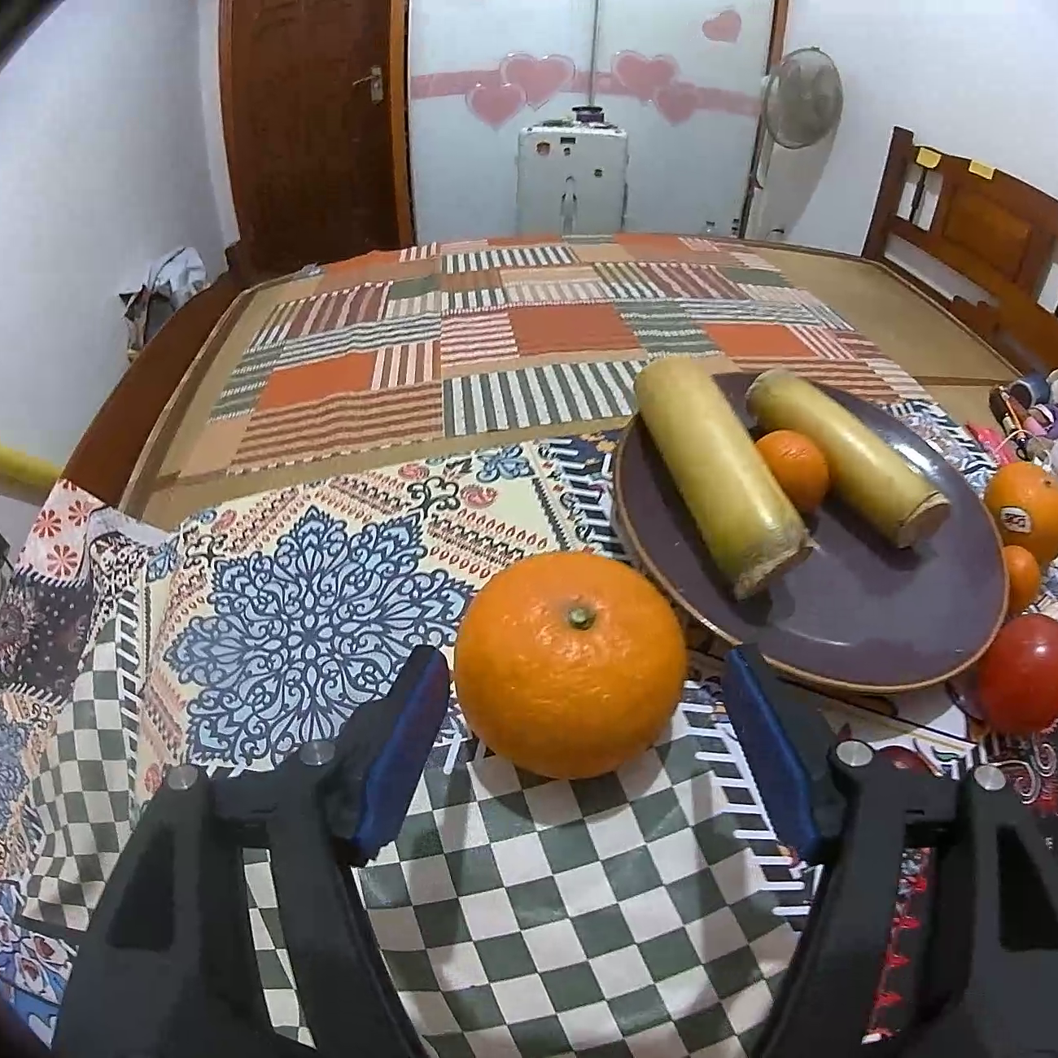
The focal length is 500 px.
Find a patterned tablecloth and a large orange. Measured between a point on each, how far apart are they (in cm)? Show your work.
Patterned tablecloth: at (303, 570), depth ≈ 19.5 cm
Large orange: at (571, 664), depth ≈ 11.7 cm
Difference across the image ≈ 12.3 cm
Depth difference = 19.5 − 11.7 = 7.8 cm
Total distance = √(difference across the image² + depth difference²) = √(12.3² + 7.8²) = 14.6 cm
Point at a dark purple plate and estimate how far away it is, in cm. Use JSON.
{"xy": [872, 619], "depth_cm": 17.5}
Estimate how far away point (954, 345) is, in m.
0.933
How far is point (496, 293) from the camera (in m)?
0.821
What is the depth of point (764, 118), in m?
1.174
